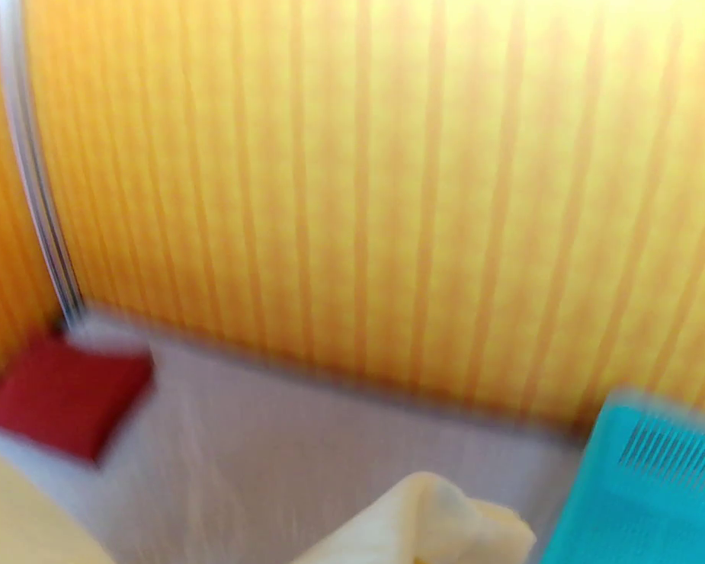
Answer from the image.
Seen from the camera, the spot at (135, 354) lies at a depth of 73.5 cm.
The distance separating the spot at (522, 517) and the spot at (418, 289) is roughly 28.8 cm.
Seen from the camera, the spot at (666, 14) lies at a depth of 33.8 cm.
The camera sees the spot at (365, 405) at a depth of 67.0 cm.
From where the picture was taken, the spot at (418, 289) is about 58.0 cm away.
Measured in 3D, the distance from the spot at (666, 14) to the spot at (135, 354) is 81.1 cm.
The spot at (343, 330) sits 65.0 cm from the camera.
